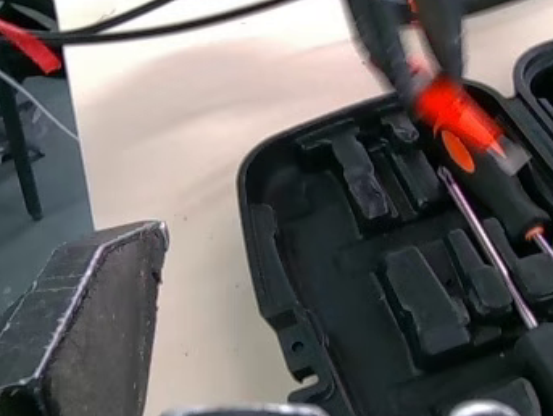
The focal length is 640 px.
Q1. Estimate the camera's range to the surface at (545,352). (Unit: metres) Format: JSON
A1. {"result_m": 0.223}

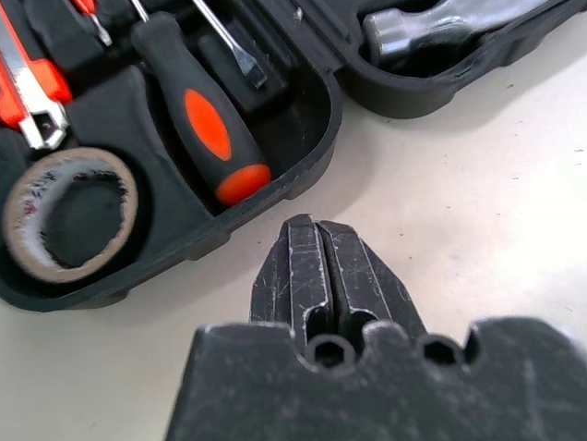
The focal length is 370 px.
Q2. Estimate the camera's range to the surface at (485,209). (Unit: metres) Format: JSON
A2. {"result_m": 0.136}

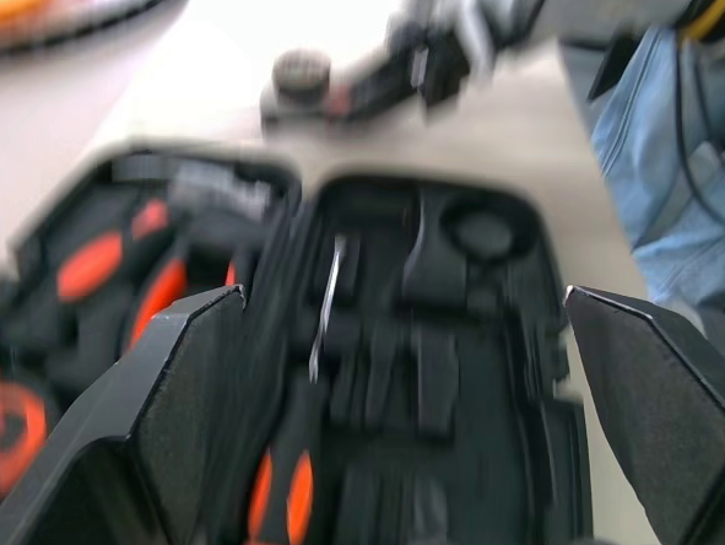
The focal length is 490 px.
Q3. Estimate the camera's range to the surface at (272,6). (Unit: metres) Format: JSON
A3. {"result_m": 0.507}

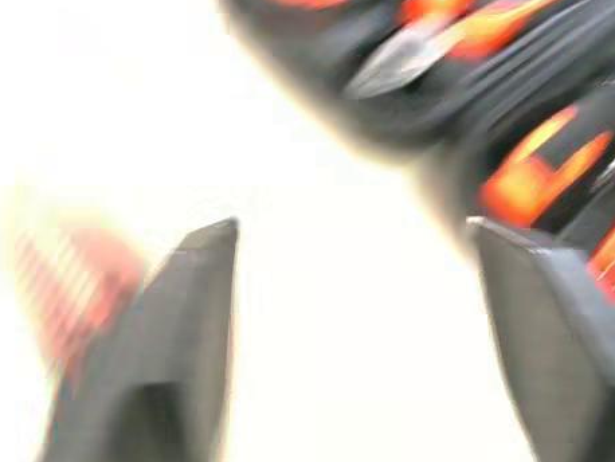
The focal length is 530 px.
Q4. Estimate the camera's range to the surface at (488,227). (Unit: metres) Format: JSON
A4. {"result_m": 0.096}

